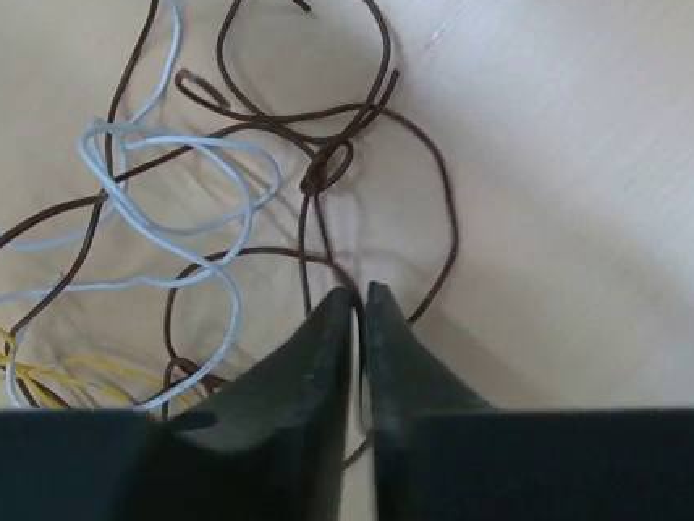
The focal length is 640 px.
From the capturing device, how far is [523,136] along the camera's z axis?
0.516ft

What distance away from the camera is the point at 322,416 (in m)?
0.080

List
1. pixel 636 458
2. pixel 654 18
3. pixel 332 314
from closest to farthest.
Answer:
1. pixel 636 458
2. pixel 332 314
3. pixel 654 18

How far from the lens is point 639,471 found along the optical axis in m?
0.032

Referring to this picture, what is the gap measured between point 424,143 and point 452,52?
0.024 metres

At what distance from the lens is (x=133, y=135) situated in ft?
0.649

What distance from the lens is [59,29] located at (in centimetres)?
20.5

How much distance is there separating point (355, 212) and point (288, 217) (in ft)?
0.065

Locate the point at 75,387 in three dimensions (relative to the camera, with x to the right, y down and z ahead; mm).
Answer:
(-88, 41, 215)

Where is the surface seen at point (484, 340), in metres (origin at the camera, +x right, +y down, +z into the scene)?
(0.036, 0.021, 0.166)

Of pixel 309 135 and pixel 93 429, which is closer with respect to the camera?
pixel 93 429

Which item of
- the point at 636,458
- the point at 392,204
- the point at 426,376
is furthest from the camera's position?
the point at 392,204

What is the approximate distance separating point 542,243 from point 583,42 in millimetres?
50

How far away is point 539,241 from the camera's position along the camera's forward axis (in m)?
0.158

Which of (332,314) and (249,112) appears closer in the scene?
(332,314)

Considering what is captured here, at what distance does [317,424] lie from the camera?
75mm

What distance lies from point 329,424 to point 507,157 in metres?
0.098

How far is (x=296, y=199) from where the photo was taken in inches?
7.11

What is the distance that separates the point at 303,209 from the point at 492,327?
0.060 metres

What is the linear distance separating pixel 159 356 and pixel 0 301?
2.49 inches

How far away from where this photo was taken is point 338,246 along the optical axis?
177 mm

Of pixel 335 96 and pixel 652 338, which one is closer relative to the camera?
pixel 652 338

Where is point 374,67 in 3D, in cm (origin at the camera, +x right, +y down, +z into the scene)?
(0.7, -5.2, 16.9)
